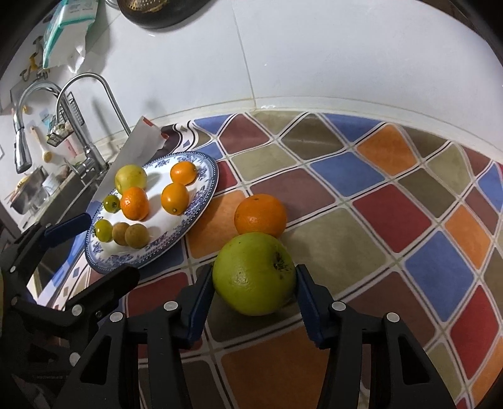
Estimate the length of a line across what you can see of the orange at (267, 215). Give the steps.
True size ≈ 4.1 cm
Edges: (235, 212), (287, 217)
Apparent size = sqrt((287 - 235)^2 + (217 - 212)^2) = 52 px
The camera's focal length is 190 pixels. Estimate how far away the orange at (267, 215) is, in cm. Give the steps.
Distance = focal length * true size / apparent size = 190 * 4.1 / 52 = 15.0 cm
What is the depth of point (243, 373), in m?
0.094
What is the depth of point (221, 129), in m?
0.291
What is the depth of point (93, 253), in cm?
17.8
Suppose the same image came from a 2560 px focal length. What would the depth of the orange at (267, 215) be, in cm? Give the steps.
Distance = focal length * true size / apparent size = 2560 * 4.1 / 52 = 201.8 cm
